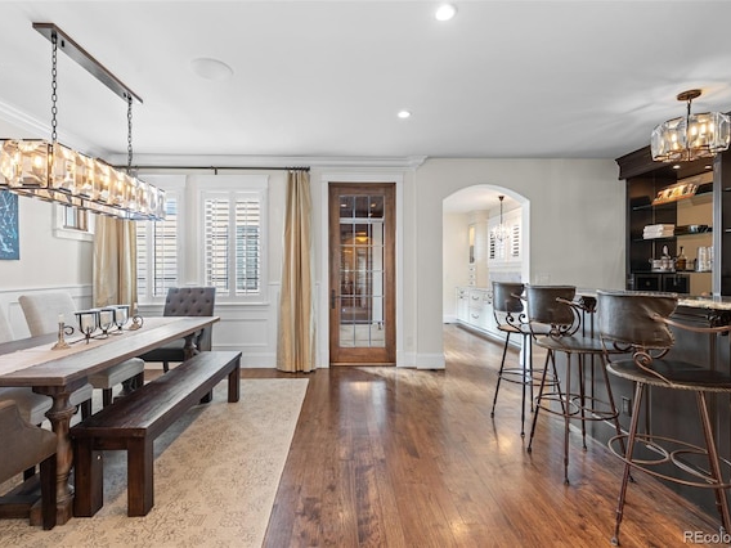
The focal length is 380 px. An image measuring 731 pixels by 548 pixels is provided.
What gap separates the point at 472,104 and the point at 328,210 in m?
2.24

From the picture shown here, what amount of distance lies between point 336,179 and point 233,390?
282 cm

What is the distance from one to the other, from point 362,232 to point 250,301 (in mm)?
1725

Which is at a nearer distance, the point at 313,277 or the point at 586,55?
the point at 586,55

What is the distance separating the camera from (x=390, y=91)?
120 inches

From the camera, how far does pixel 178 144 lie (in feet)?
14.0

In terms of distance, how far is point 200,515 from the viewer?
1922 millimetres

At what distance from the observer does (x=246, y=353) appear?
4880mm

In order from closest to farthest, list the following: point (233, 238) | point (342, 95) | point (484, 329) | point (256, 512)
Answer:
point (256, 512)
point (342, 95)
point (233, 238)
point (484, 329)

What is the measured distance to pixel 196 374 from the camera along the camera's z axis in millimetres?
2876

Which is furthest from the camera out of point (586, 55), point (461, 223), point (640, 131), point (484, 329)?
point (461, 223)

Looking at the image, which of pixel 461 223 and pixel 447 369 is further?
pixel 461 223

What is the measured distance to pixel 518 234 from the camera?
276 inches

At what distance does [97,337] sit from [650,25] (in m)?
4.03

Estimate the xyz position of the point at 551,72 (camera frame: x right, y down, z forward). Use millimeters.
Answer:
(1345, -1459, 2770)

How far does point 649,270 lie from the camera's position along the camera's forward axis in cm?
486

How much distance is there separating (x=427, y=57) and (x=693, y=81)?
6.88ft

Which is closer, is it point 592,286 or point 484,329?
point 592,286

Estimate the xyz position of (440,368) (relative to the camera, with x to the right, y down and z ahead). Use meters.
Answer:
(0.96, 1.22, 4.87)

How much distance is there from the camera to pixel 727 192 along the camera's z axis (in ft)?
12.3

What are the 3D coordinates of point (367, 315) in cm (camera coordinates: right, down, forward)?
(2, 56, 501)

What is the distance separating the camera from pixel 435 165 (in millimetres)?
4899

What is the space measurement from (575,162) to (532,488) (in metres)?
4.21
